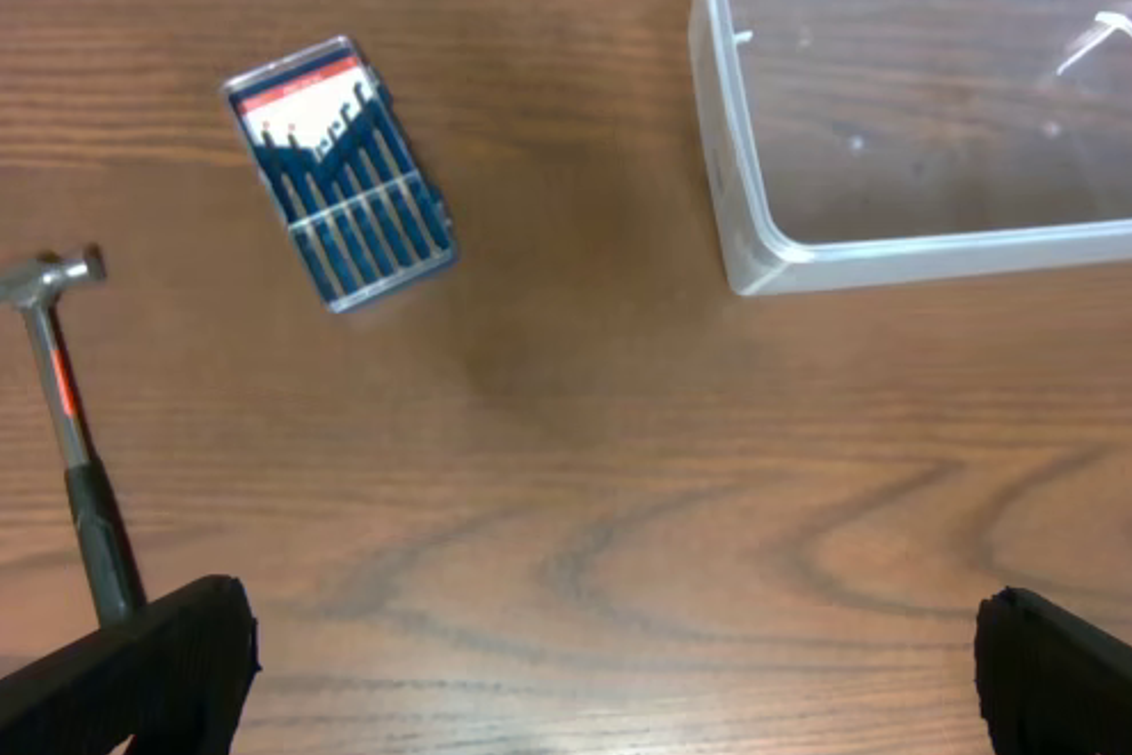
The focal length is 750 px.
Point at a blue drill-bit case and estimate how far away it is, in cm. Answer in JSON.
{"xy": [362, 209], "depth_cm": 36.6}
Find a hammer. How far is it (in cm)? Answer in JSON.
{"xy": [30, 287], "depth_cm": 34.7}
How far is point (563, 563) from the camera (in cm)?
35.2
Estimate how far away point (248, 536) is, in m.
0.34
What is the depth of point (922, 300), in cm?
39.7
